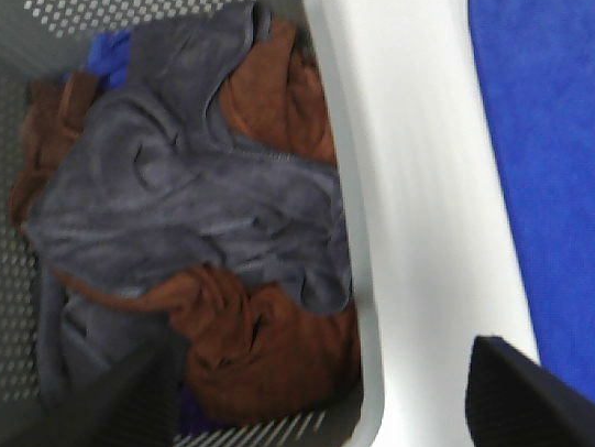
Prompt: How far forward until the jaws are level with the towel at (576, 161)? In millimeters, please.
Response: Approximately 335 mm.

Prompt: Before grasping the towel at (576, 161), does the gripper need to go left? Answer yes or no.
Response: No.

